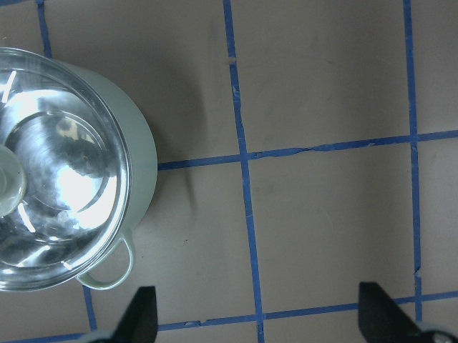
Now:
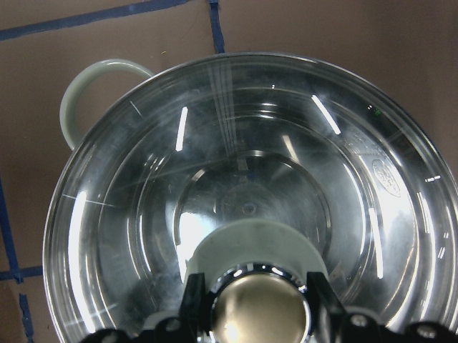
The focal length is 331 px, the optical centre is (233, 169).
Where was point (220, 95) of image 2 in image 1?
out of view
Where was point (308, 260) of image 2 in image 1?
[6, 164]
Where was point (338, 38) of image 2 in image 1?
[130, 34]
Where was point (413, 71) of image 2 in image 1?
[183, 61]
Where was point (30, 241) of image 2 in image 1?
out of view
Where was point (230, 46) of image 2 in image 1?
[53, 36]
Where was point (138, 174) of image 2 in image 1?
out of view
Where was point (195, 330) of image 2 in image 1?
on the gripper
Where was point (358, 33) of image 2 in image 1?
[144, 31]
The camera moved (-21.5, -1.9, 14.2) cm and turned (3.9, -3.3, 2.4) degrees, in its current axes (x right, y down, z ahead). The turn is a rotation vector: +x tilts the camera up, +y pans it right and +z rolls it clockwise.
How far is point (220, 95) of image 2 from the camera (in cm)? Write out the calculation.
Match in image 1: out of view, so can't triangulate
Estimated depth ~ 20.9 cm
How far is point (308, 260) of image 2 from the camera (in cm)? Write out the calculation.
Match in image 1: (6, 164)
Lens distortion: small
Without the rotation = (6, 164) rotated by (-3.9, 3.3, -2.4) degrees = (33, 195)
Parallax in x = 33 - 308 = -275 px
Pixels from centre = 33 - 233 = -200 px
Depth = (focal length * move right - pixels from centre * move ahead) / parallax = (331 * (-21.5) - (-200) * 14.2) / (-275) = (-7116.5 - (-2840)) / (-275) = -4276.5 / (-275) = 15.6 cm
